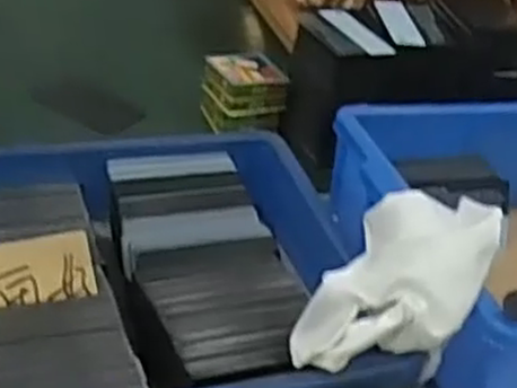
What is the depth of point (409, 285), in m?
0.430
